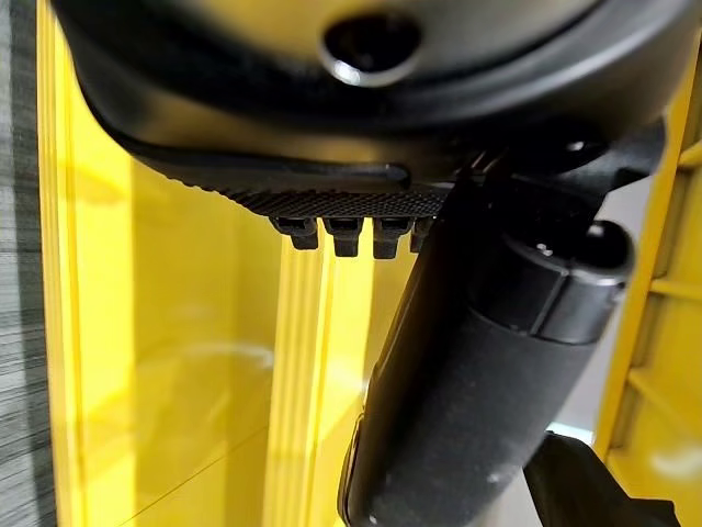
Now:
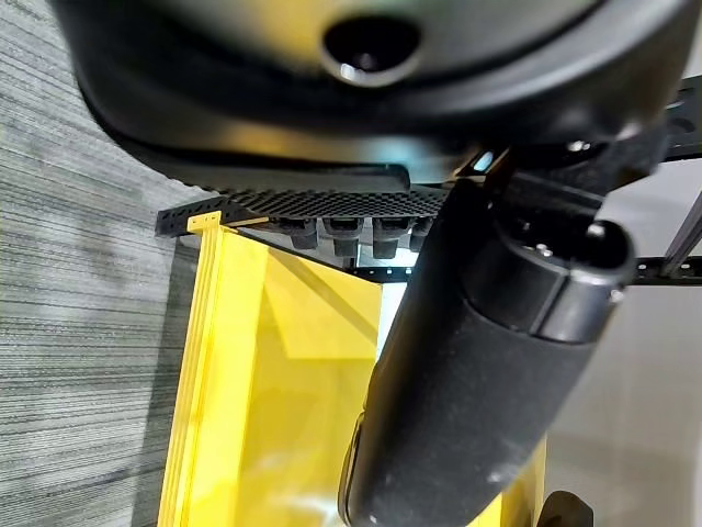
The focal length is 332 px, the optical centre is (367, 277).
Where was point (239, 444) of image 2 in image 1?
[128, 203]
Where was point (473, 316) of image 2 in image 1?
on the gripper
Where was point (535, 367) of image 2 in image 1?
on the gripper
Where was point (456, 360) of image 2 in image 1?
on the gripper
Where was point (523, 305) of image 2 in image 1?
on the gripper
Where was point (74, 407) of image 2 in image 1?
out of view
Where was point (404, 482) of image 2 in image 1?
moved
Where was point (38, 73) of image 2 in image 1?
out of view
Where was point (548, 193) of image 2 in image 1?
on the gripper
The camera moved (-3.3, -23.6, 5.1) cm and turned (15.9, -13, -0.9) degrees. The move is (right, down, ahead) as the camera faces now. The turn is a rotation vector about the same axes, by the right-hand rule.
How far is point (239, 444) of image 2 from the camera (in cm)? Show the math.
Match in image 1: (128, 203)
Lens distortion: small
Without the rotation = (128, 203) rotated by (-15.9, 13, 0.9) degrees = (232, 297)
Shift in y = 297 - 444 = -147 px
Pixels from centre = 297 - 277 = 20 px
Depth = (focal length * move down - pixels from centre * move ahead) / shift = (332 * (-23.6) - 20 * 5.1) / (-147) = (-7835.2 - 102) / (-147) = -7937.2 / (-147) = 54.0 cm
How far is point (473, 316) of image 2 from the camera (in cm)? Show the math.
Match in image 1: it moves with the camera, so can't triangulate
Depth by eye: about 7.0 cm
